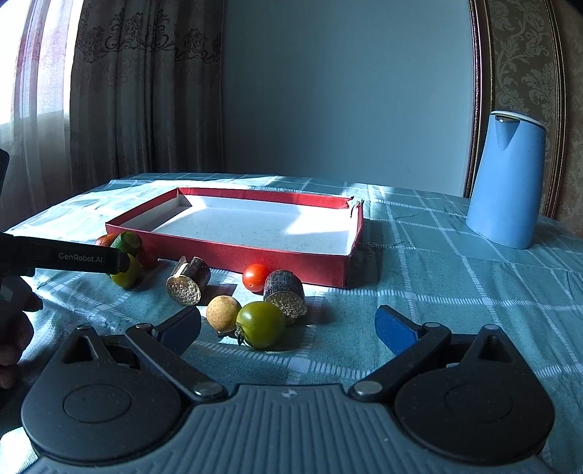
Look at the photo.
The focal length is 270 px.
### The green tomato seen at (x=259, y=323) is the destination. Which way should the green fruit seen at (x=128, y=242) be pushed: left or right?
right

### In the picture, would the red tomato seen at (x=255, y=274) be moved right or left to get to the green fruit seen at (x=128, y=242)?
left

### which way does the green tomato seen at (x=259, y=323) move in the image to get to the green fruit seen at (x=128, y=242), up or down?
up

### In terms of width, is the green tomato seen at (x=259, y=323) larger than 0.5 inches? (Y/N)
Y

